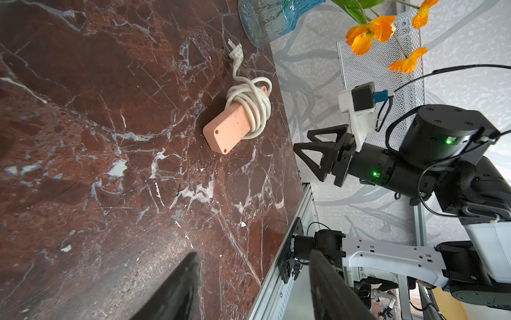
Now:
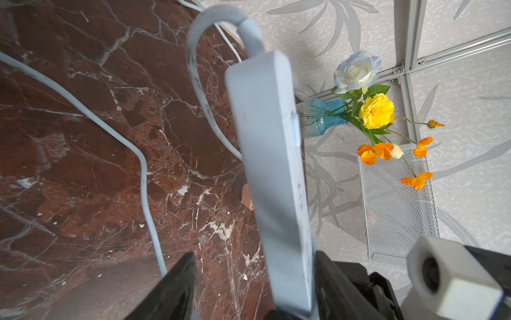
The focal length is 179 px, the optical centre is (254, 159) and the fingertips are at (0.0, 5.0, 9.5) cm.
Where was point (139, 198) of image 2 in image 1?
[33, 216]
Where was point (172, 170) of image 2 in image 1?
[81, 145]
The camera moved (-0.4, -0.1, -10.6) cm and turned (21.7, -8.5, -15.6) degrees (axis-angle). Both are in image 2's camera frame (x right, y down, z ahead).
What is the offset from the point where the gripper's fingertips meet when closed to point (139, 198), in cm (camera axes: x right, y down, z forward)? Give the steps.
In image 1: (33, 216)
Lens distortion: small
With the camera's turn undone = (33, 216) rotated by (-21.7, 8.5, 15.6) degrees = (53, 224)
Parallax in x = 53 - 139 = -86 px
Pixels from centre = 53 - 254 = -201 px
Depth = (focal length * move right - pixels from centre * move ahead) / parallax = (179 * (-0.4) - (-201) * (-10.6)) / (-86) = (-71.6 - 2130.6) / (-86) = -2202.2 / (-86) = 25.6 cm
Right of the camera ~ -16.4 cm
Down from the camera ~ 5.3 cm
Offset = (right, down, depth) - fingertips = (-16.4, 5.3, 25.6) - (0.0, 5.0, 9.5) = (-16.4, 0.3, 16.1) cm
Is that point where the fingertips would close? no
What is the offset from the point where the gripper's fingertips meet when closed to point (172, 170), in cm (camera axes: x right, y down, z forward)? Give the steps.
In image 1: (81, 145)
Lens distortion: small
With the camera's turn undone = (81, 145) rotated by (-21.7, 8.5, 15.6) degrees = (127, 173)
Parallax in x = 127 - 172 = -45 px
Pixels from centre = 127 - 254 = -127 px
Depth = (focal length * move right - pixels from centre * move ahead) / parallax = (179 * (-0.4) - (-127) * (-10.6)) / (-45) = (-71.6 - 1346.2) / (-45) = -1417.8 / (-45) = 31.5 cm
Right of the camera ~ -14.4 cm
Down from the camera ~ 1.8 cm
Offset = (right, down, depth) - fingertips = (-14.4, 1.8, 31.5) - (0.0, 5.0, 9.5) = (-14.4, -3.2, 22.0) cm
Is that point where the fingertips would close? no
